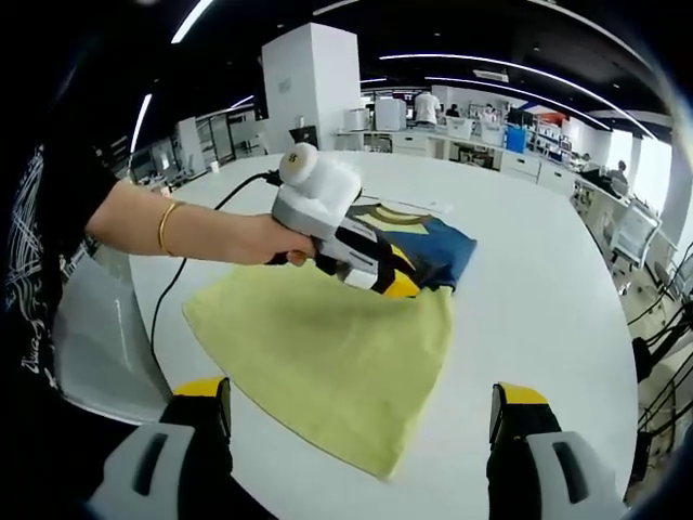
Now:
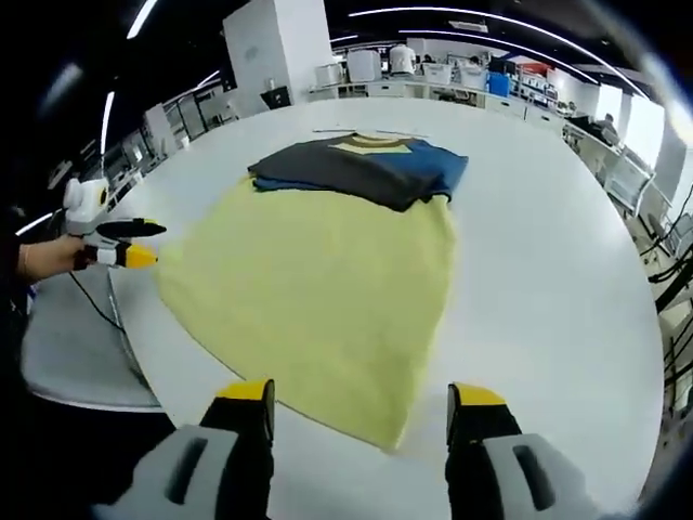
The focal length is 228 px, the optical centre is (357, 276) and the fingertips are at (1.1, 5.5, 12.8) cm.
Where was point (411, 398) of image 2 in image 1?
[402, 446]
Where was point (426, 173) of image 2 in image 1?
[436, 260]
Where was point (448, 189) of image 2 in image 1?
[454, 279]
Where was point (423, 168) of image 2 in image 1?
[435, 253]
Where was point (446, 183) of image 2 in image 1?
[453, 273]
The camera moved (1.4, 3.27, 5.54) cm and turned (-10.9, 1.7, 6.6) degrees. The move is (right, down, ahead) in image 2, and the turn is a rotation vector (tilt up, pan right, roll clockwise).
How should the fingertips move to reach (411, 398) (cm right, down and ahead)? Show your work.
In image 1: (402, 446)
Lens distortion: too large to triangulate
Depth ≈ 11.9 cm
Right of the camera ≈ 3.2 cm
Down from the camera ≈ 7.2 cm
From the fingertips = (right, down, depth) − fingertips = (3.2, 7.2, 11.9) − (1.1, 5.5, 12.8) = (2.1, 1.7, -0.9) cm
Would the fingertips close on that exact spot? maybe
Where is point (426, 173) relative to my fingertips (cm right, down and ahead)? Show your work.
In image 1: (436, 260)
Lens distortion: too large to triangulate
Depth ≈ 26.2 cm
Right of the camera ≈ 8.8 cm
Down from the camera ≈ -13.2 cm
From the fingertips = (right, down, depth) − fingertips = (8.8, -13.2, 26.2) − (1.1, 5.5, 12.8) = (7.7, -18.7, 13.4) cm
Would the fingertips close on that exact spot? no
